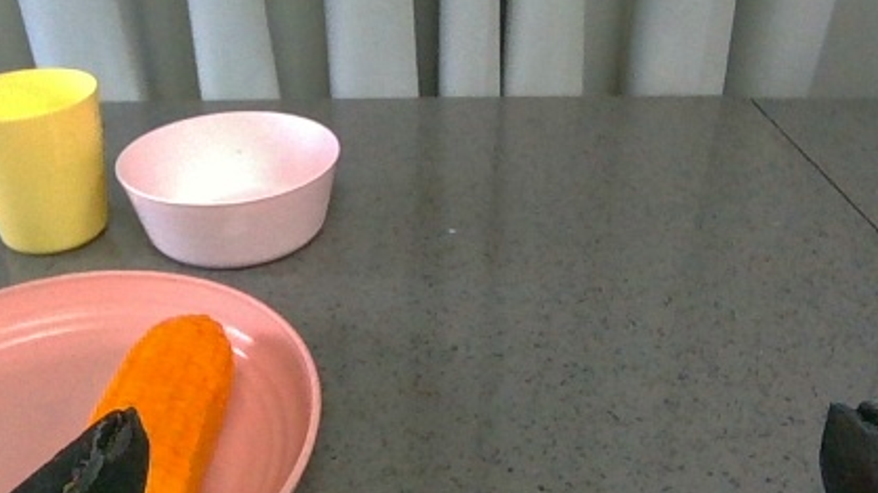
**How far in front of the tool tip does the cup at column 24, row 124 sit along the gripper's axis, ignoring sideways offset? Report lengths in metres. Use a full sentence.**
For the fingertips to be even with the cup at column 24, row 124, the arm must advance 0.301 metres.

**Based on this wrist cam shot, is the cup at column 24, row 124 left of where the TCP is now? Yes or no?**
yes

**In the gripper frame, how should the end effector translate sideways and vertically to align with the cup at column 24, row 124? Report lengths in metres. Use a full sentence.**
Aligning the claw with the cup at column 24, row 124 in the gripper's own frame takes 0.187 metres left and 0.085 metres down.

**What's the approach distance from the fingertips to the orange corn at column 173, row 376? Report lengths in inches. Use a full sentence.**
Along the tool axis, the orange corn at column 173, row 376 sits beyond the tool tip by 6.4 inches.

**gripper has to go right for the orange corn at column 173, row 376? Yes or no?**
no

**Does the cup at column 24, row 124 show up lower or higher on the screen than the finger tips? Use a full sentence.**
In the camera image, the cup at column 24, row 124 appears higher than the finger tips.

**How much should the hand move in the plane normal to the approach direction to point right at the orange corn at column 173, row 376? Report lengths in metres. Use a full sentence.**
The sideways and vertical offset from the gripper's axis to the orange corn at column 173, row 376 is 0.088 metres left and 0.125 metres down.

